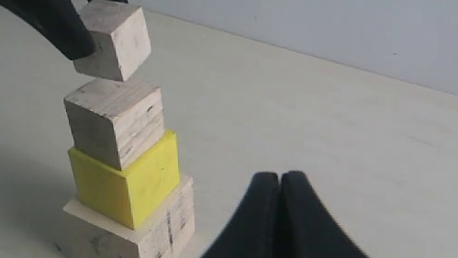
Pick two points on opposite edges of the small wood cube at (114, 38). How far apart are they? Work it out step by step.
True size ≈ 5.2 cm
Edge pixels: (109, 79), (119, 3)
Apparent size = √((119 - 109)² + (79 - 3)²) = 77 px
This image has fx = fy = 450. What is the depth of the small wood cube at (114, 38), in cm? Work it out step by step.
Distance from the camera = focal length · true size / apparent size = 450 · 5.2 / 77 = 30.4 cm
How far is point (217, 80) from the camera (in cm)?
69.9
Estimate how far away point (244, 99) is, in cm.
66.2
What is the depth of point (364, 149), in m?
0.591
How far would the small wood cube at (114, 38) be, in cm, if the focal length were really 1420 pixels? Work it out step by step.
Distance from the camera = focal length · true size / apparent size = 1420 · 5.2 / 77 = 95.9 cm
